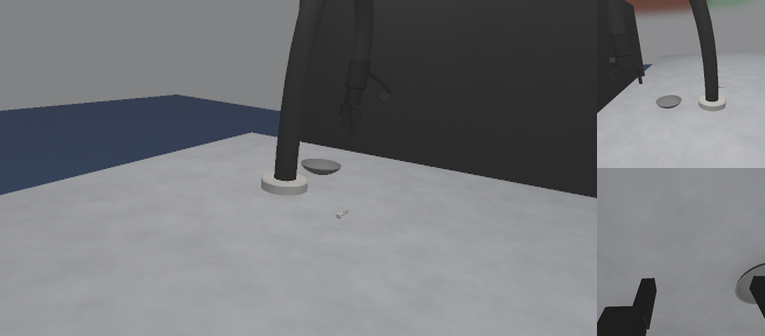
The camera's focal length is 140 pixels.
pixel (x=724, y=303) farther than pixel (x=741, y=177) by (millimeters) = 124
nearest to cam (pixel (x=734, y=333)|pixel (x=746, y=241)) = pixel (x=746, y=241)
pixel (x=753, y=243) depth (from camera) (millimeters) = 172
